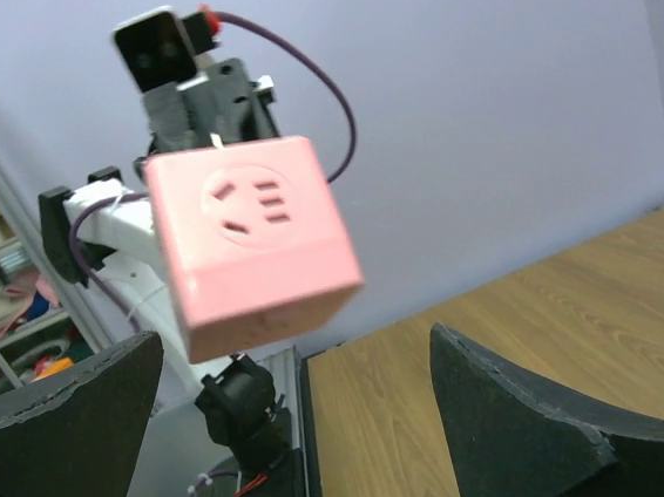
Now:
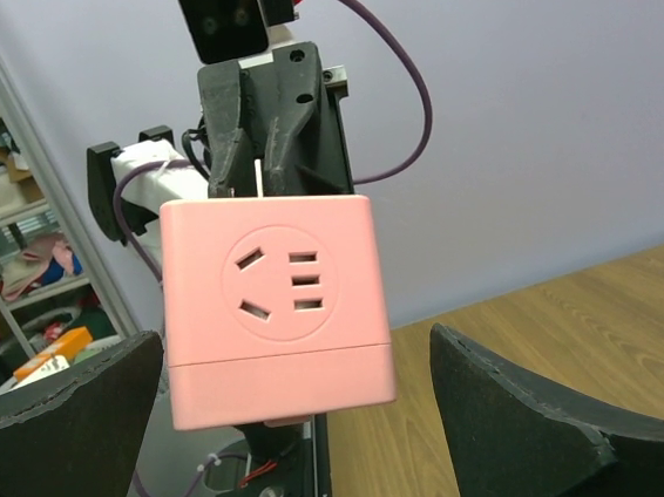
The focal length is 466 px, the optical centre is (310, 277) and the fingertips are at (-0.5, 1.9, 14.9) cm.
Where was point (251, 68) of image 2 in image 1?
[187, 89]
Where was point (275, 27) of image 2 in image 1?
[200, 56]
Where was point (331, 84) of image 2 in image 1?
[259, 92]
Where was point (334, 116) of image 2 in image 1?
[267, 117]
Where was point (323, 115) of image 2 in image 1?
[257, 115]
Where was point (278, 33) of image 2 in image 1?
[204, 60]
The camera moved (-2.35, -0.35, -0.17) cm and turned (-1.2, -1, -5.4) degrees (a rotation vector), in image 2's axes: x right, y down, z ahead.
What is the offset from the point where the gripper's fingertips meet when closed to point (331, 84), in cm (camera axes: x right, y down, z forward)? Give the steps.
In image 1: (259, 92)
Lens distortion: small
Corrected for the turn = (259, 92) rotated by (1.2, 1, 5.4) degrees = (285, 77)
Shift in x = 285 - 331 = -46 px
Pixels from centre = 285 - 310 = -25 px
Depth = (focal length * move right - pixels from centre * move ahead) / shift = (466 * (-2.35) - (-25) * (-0.17)) / (-46) = (-1095.1 - 4.25) / (-46) = -1099.35 / (-46) = 23.9 cm
Right of the camera = (x - centre x) * depth / focal length = (331 - 310) * 23.9 / 466 = 1.1 cm
Down from the camera = (y - centre y) * depth / focal length = (84 - 277) * 23.9 / 466 = -9.9 cm
Offset = (right, down, depth) - fingertips = (1.1, -9.9, 23.9) - (-0.5, 1.9, 14.9) = (1.6, -11.8, 9.0) cm
Between the fingers? no
